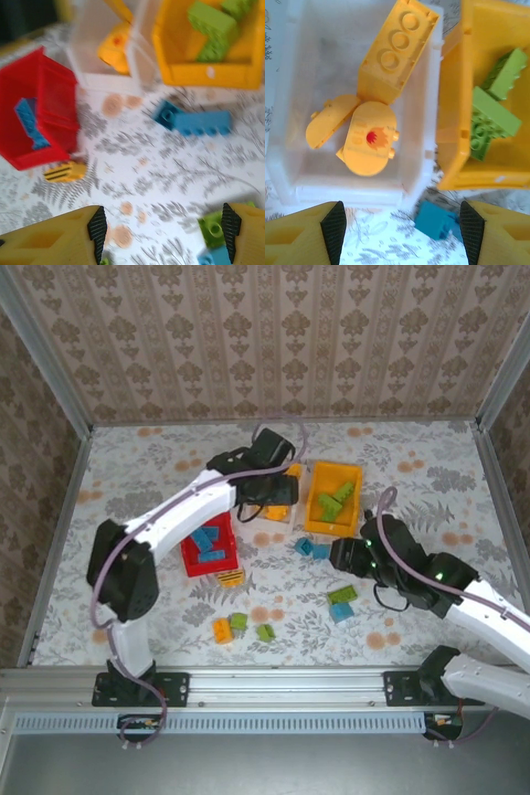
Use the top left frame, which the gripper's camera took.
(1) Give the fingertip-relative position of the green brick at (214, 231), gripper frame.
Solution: right: 5.7cm, down: 12.2cm and forward: 9.3cm
